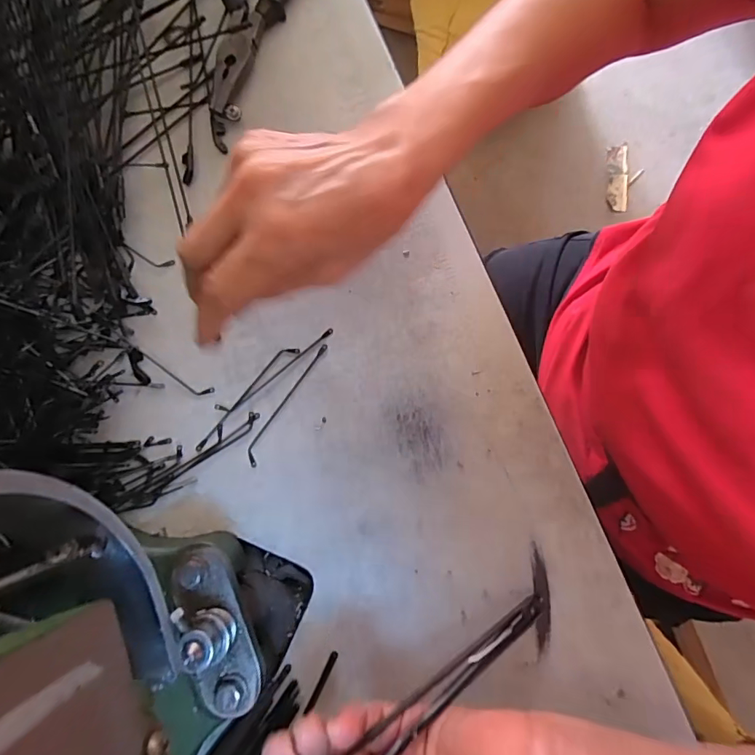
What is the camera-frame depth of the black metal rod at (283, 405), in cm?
29.1
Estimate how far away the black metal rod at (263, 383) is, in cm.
29.4
